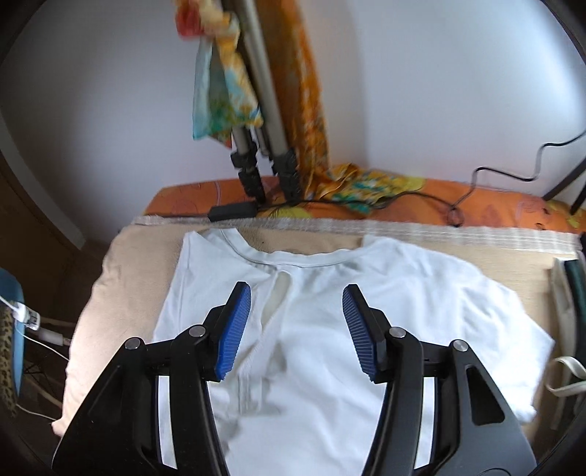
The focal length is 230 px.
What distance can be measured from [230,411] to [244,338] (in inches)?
2.67

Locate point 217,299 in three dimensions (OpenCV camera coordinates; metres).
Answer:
(-0.071, 0.064, 0.192)

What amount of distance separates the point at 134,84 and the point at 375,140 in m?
0.35

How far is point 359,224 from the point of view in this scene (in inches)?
9.12

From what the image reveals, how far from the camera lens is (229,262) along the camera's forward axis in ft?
0.69

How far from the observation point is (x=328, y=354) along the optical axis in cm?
14.8

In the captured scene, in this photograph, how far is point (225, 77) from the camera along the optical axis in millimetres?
149

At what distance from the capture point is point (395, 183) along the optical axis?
0.25 metres

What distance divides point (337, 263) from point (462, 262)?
4.92 inches

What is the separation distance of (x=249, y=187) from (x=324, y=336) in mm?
189

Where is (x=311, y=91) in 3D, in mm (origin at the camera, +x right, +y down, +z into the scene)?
(15, -126, 178)

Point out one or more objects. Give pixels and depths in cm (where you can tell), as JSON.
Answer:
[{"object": "short sleeve", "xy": [512, 322]}, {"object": "rounded neckline", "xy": [293, 256], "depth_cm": 21.6}, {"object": "shirt", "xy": [366, 293]}]

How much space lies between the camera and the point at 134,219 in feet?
1.09

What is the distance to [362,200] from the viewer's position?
0.781 ft

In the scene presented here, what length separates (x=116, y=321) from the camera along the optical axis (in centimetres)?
21.0

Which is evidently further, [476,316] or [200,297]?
[200,297]

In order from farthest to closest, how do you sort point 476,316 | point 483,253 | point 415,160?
point 415,160 → point 483,253 → point 476,316

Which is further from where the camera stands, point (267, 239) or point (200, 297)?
point (267, 239)
